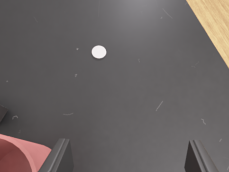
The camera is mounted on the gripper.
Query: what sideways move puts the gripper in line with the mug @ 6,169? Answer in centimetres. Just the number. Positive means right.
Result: -14.7
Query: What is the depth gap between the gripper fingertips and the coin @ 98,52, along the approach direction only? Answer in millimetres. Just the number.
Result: 207
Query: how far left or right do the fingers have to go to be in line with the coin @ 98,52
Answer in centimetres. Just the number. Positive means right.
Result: -4.7
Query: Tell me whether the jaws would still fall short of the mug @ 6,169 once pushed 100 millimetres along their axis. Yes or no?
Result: no
